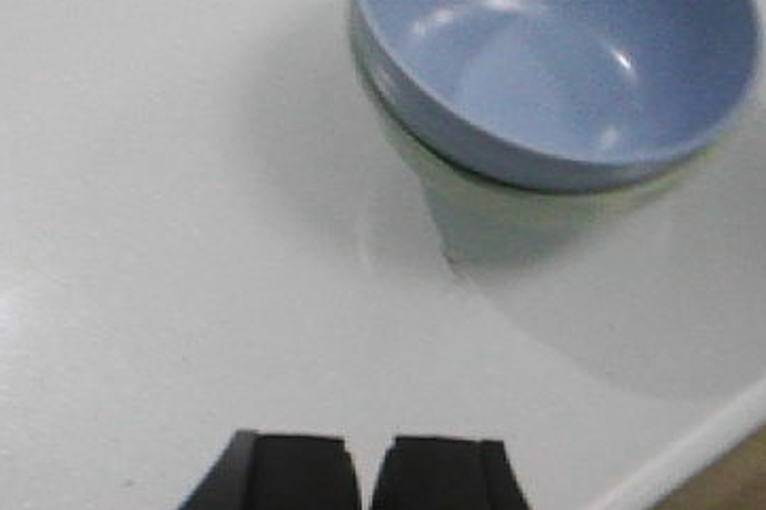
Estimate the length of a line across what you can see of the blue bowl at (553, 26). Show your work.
Real size ≈ 12.8 cm
Edge pixels: (352, 15), (756, 15)
Apparent size = 756 - 352 = 404 px
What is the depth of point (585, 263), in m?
0.358
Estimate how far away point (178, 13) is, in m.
0.406
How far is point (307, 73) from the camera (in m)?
0.394
